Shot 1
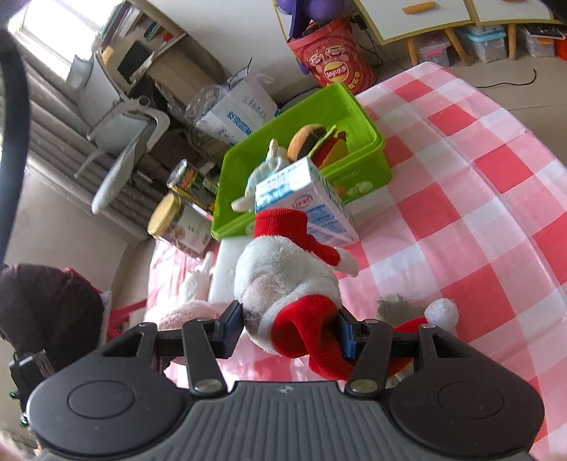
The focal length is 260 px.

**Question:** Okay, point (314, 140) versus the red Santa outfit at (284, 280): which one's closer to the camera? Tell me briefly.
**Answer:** The red Santa outfit at (284, 280) is closer.

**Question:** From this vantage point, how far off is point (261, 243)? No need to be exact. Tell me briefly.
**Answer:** 13 cm, roughly.

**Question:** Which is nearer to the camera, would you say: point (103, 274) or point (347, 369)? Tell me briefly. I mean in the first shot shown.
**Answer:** Point (347, 369) is nearer the lens.

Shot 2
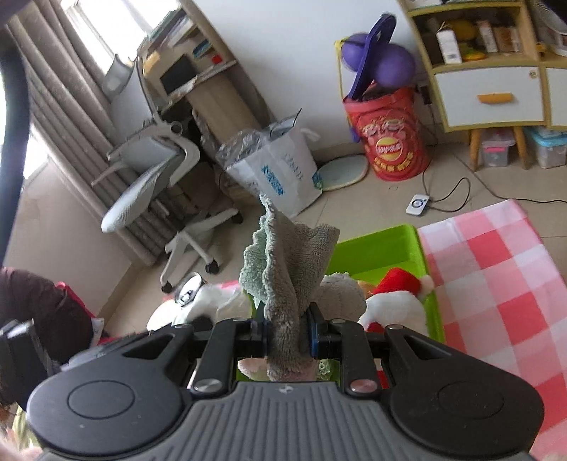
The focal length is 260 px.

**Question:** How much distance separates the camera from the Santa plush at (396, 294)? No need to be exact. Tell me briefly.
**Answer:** Close to 21 cm.

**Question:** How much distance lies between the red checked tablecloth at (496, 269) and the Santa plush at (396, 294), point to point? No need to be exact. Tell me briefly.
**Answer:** My estimate is 18 cm.

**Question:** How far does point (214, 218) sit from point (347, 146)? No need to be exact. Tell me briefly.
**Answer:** It's about 77 cm.

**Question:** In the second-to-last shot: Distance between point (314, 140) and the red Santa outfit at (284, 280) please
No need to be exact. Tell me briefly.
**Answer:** ~25 cm

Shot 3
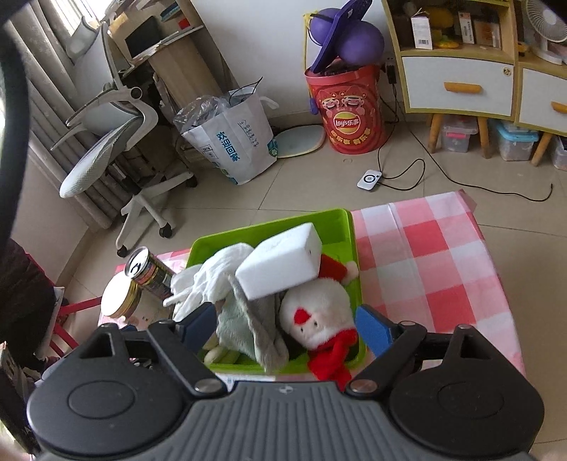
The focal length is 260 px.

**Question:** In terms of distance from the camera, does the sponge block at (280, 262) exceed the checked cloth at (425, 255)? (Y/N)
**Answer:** N.

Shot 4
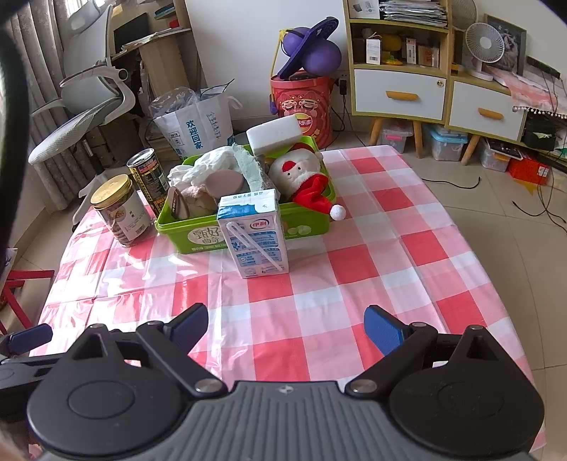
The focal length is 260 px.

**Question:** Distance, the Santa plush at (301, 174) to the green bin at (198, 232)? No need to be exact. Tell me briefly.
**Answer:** It's about 16 cm.

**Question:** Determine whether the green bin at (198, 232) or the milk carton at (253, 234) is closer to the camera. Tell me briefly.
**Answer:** The milk carton, I think.

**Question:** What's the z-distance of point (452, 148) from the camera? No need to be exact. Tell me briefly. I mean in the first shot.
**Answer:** Somewhere near 26 cm.

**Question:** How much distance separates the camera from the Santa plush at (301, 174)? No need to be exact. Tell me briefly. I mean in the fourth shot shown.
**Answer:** Close to 33 cm.

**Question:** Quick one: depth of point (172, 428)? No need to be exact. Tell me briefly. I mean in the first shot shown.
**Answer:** 4 cm or so.

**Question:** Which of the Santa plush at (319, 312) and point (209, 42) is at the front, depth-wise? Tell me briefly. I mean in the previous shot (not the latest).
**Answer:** The Santa plush at (319, 312) is nearer.

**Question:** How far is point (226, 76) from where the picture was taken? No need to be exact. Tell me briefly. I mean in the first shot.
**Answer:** I'd say 127 cm.

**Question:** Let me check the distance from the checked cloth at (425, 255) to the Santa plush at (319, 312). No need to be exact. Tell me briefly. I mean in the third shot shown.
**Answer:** It comes to 19 cm.

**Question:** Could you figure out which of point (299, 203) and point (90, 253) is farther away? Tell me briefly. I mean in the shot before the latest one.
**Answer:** Point (90, 253), it's more distant.

